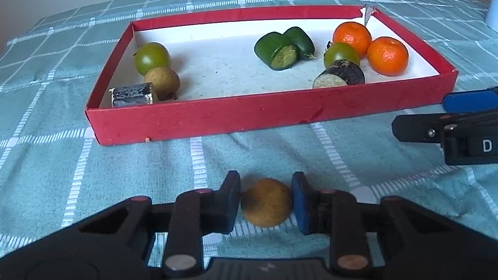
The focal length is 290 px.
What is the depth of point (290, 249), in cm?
13.8
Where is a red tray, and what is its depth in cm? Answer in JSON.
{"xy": [268, 115], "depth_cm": 20.7}
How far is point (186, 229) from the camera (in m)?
0.08
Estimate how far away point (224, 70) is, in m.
0.28
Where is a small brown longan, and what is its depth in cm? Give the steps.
Position in the image: (266, 203)
Opposite edges: (266, 177), (266, 228)
Size in the image = 228 − 177 = 51 px
Actual size ≈ 2.6 cm
Distance = focal length × actual size / size in the image = 290 × 2.6 / 51 = 14.8 cm
